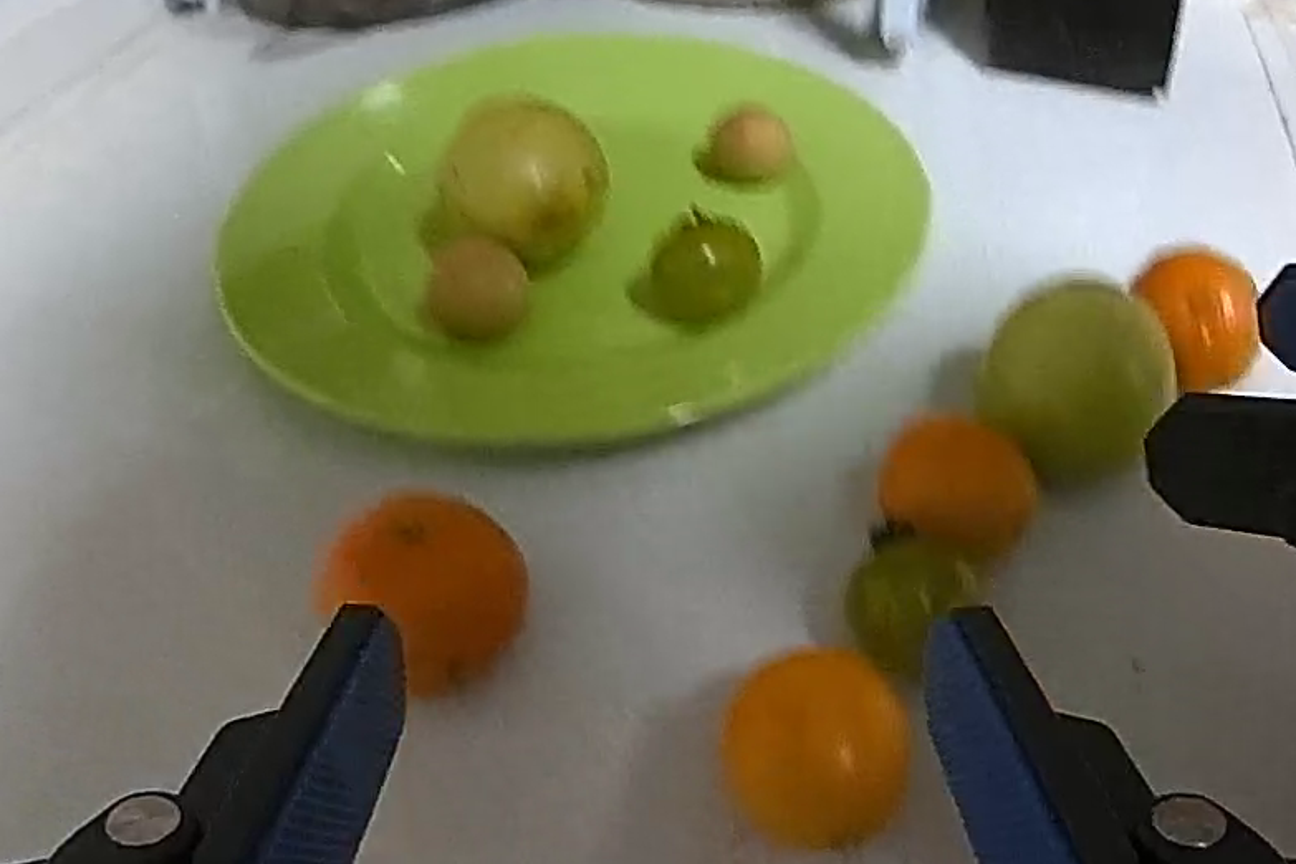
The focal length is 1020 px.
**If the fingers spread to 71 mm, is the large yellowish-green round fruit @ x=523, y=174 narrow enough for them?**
yep

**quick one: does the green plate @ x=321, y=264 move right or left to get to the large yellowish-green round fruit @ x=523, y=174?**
right

